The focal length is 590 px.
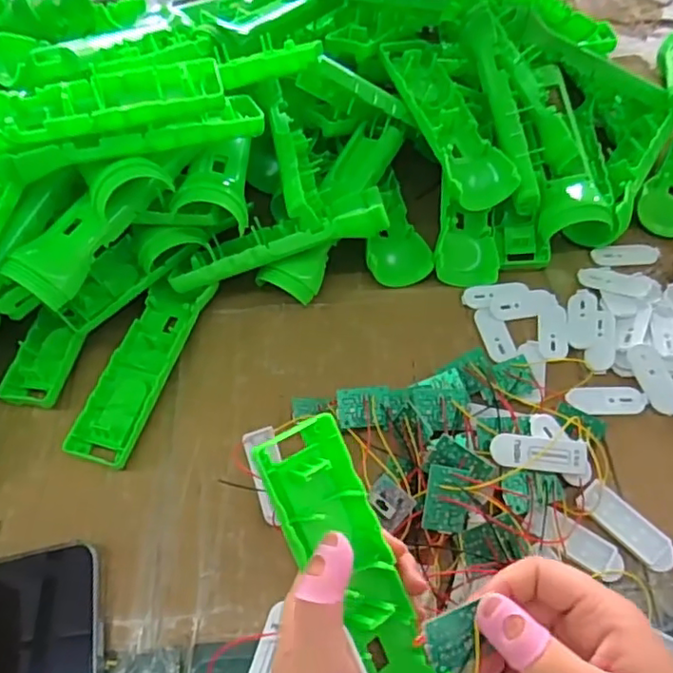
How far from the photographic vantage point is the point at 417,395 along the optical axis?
0.375 m

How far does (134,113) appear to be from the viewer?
34.9 centimetres

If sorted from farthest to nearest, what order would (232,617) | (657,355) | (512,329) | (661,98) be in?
1. (661,98)
2. (512,329)
3. (657,355)
4. (232,617)

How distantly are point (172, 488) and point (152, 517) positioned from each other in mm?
21

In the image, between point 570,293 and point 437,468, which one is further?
point 570,293

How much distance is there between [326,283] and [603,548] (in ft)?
0.852

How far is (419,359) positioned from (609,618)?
0.705ft

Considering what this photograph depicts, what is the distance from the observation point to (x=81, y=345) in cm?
42.8

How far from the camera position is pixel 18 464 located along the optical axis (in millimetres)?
396

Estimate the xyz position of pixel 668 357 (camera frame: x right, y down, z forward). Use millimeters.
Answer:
(219, 14, 389)

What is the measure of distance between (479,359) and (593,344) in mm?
84

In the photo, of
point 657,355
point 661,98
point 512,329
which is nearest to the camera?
point 657,355

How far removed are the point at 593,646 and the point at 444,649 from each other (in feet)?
0.200

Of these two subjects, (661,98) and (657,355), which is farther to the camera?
(661,98)

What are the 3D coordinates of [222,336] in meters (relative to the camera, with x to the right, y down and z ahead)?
(-0.085, 0.000, 0.442)

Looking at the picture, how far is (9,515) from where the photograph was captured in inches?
14.86

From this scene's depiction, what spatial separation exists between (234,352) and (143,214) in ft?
0.376

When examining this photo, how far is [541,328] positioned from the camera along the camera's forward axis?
43.0 cm

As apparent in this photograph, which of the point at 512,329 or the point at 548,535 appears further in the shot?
the point at 512,329

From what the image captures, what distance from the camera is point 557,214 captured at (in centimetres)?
44.4

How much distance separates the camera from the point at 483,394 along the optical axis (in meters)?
0.399

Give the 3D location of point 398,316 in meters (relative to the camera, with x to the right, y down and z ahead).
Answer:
(0.047, -0.015, 0.447)

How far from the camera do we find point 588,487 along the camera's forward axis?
36.1cm
